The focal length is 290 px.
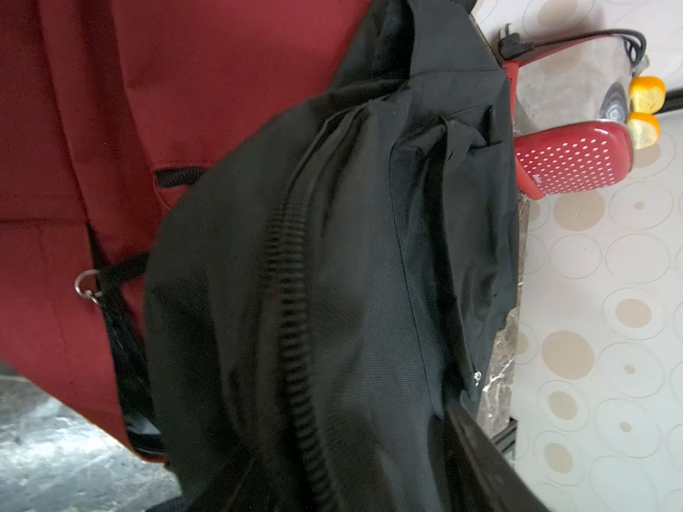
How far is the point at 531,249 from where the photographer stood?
73.9 cm

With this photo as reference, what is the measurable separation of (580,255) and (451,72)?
670 millimetres

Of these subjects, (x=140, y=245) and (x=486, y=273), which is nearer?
(x=140, y=245)

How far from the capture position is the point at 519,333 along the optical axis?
730 millimetres

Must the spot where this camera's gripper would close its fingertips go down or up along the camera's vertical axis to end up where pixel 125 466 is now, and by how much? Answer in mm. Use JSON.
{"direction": "down", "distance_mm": 73}

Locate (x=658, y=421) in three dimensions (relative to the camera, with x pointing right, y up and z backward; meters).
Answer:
(0.634, -0.310, -0.518)

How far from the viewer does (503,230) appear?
332 millimetres

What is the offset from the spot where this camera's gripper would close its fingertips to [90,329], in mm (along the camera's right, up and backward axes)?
(-128, 17, -53)

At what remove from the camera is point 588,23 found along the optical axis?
1.544 feet

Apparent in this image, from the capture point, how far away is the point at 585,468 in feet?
1.942

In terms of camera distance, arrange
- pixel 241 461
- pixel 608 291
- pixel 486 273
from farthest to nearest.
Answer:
pixel 608 291
pixel 486 273
pixel 241 461

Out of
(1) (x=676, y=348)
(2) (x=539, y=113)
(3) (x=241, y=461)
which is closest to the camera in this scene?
(3) (x=241, y=461)

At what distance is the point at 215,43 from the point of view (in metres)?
0.166

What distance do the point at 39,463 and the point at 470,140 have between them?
0.359 meters

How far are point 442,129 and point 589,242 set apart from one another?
0.674 m

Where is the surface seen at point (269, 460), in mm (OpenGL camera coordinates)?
(-17, -45, -69)

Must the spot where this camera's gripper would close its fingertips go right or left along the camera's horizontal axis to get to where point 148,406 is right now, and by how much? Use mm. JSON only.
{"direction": "left", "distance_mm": 116}

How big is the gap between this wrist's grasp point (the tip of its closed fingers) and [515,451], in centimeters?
85.9

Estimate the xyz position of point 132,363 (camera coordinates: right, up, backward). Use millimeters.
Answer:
(-113, -55, -166)

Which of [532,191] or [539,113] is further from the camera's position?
[532,191]

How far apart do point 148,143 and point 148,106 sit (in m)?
0.018

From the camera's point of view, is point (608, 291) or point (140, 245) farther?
point (608, 291)

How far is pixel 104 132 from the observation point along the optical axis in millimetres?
151

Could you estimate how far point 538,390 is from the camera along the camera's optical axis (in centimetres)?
68.0

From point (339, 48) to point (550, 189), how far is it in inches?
24.27

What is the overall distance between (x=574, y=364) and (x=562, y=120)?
0.526 metres

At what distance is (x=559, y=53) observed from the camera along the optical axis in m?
0.452
